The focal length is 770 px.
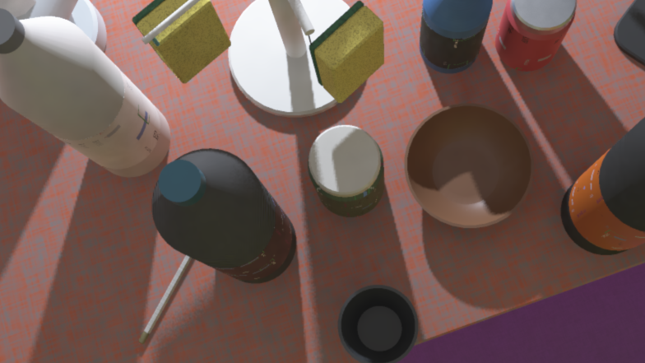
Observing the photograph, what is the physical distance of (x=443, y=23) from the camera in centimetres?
74.3

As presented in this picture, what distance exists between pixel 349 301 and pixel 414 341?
0.069 metres

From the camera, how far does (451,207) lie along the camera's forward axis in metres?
0.816

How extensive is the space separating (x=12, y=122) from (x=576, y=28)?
64.9 cm

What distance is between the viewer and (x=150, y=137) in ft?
2.642

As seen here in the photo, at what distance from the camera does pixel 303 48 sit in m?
0.850

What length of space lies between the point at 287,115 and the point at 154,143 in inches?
5.81

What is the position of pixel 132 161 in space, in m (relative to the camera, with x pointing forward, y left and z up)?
(0.812, 0.200, 0.021)

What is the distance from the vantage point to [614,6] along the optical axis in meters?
0.858

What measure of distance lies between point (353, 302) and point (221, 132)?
0.851 ft

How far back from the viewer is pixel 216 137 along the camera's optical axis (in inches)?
34.08

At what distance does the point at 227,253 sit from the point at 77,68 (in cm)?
19.6

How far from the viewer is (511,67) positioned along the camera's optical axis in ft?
2.774

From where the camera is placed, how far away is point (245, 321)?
32.24 inches

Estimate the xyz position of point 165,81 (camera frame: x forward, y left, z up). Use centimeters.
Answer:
(88.6, 18.0, 11.5)

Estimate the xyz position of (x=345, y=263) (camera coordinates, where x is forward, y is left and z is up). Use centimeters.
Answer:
(82.3, -2.5, -8.8)

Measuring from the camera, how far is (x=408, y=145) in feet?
2.638

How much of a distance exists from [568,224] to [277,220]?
0.309 meters
